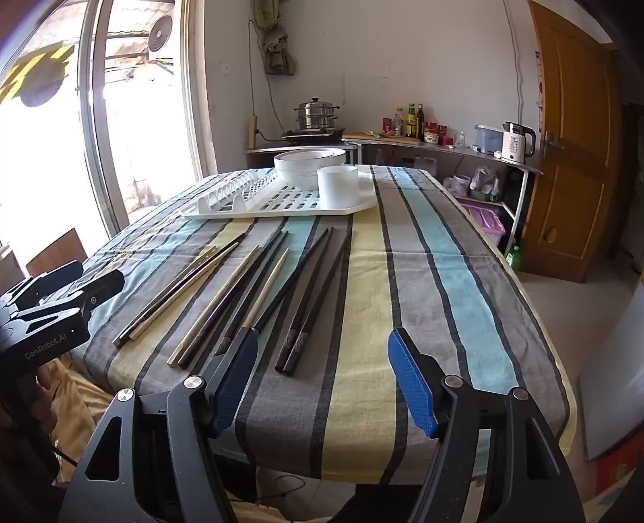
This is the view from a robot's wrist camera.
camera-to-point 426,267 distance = 26.9 cm.
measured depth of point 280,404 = 14.7 cm.
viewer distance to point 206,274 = 27.9 cm.
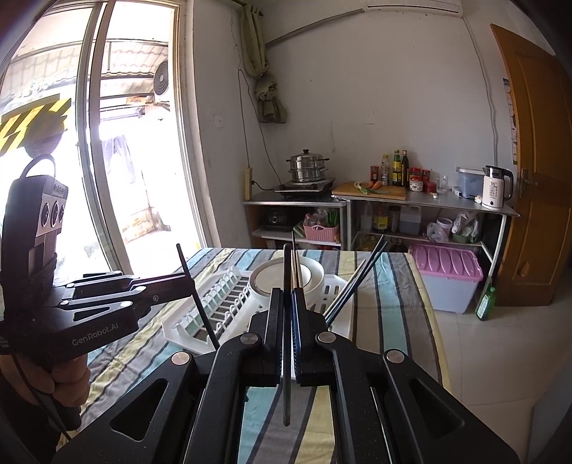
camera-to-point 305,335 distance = 8.1 cm.
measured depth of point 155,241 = 312.6 cm.
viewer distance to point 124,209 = 272.3 cm.
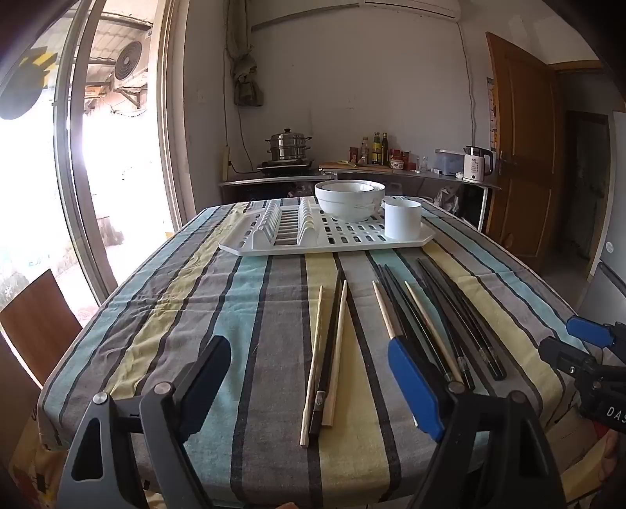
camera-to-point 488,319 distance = 22.5 cm.
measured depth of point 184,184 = 114.9 cm.
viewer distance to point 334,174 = 131.6 cm.
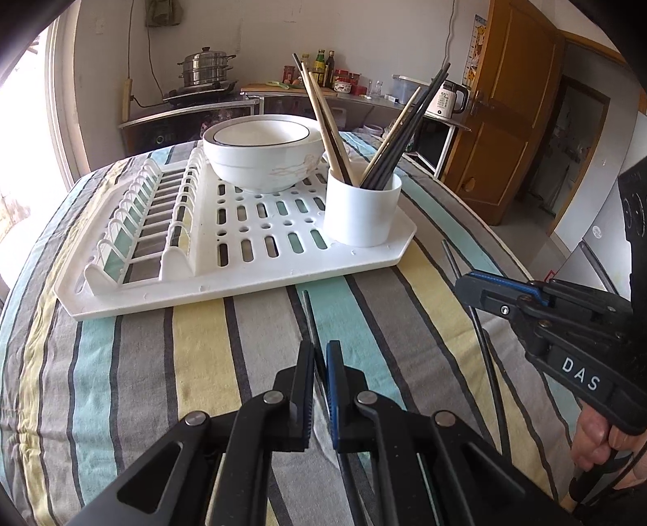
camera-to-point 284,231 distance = 24.6 cm.
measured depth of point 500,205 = 166.3 cm.
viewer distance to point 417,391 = 15.3 cm.
